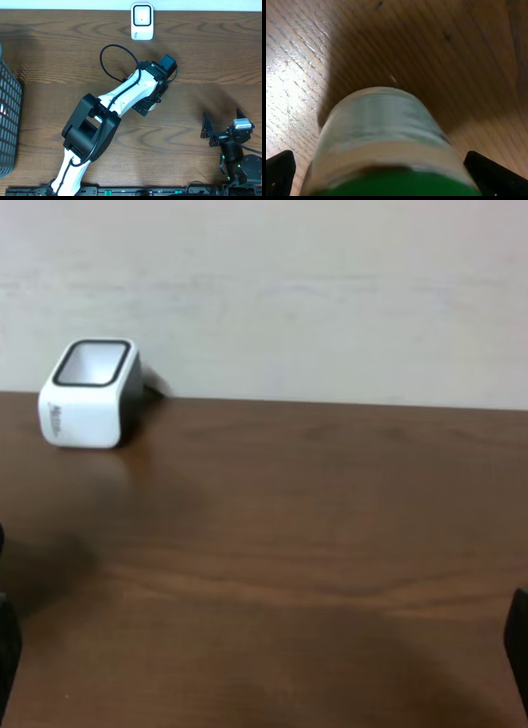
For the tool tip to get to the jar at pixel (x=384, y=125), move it 0.004m right, 0.028m up and 0.008m back.
